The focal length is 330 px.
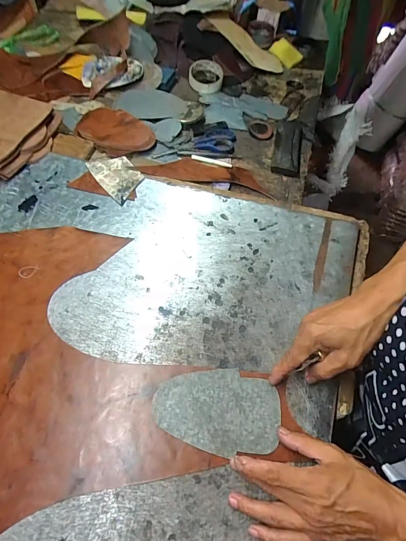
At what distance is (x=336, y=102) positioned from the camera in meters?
1.01

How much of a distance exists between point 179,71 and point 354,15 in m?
0.50

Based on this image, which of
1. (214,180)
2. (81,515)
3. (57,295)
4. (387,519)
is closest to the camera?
(387,519)

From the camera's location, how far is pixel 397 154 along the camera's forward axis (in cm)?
178.8

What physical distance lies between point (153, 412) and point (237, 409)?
0.335ft

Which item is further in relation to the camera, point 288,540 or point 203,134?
point 203,134

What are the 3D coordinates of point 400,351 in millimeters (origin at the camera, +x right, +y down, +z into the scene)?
(187, 76, 309)

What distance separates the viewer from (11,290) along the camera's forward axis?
1.569 feet

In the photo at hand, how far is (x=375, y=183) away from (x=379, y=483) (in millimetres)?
1940

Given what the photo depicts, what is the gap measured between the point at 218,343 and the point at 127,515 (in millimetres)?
215

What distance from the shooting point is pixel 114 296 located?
479mm

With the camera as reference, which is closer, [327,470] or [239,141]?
[327,470]

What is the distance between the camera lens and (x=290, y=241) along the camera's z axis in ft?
1.72

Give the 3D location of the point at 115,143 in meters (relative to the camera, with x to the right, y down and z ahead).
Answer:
(-0.176, -0.255, 0.657)

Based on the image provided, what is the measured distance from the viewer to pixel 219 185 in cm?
60.7

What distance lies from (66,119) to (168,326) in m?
0.55

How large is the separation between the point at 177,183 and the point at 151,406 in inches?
15.17

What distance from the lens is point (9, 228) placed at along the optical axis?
1.773 feet

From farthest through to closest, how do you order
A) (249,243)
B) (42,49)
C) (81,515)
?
1. (42,49)
2. (249,243)
3. (81,515)

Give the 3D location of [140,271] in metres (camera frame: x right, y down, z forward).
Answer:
(-0.097, 0.002, 0.502)

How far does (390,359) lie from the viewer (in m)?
0.33

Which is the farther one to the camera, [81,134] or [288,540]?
[81,134]

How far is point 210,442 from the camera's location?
1.249ft
